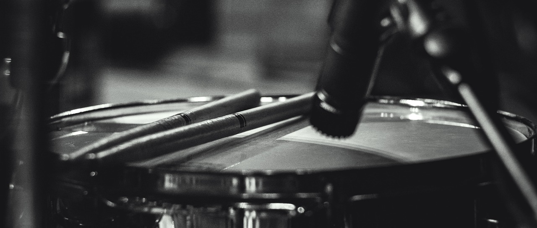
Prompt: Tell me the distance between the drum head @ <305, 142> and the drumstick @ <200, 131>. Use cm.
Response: 9.8 cm

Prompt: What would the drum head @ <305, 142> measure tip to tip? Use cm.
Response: 37.8 cm

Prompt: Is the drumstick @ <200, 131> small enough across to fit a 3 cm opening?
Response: yes

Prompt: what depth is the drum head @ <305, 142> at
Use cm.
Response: 57.5 cm

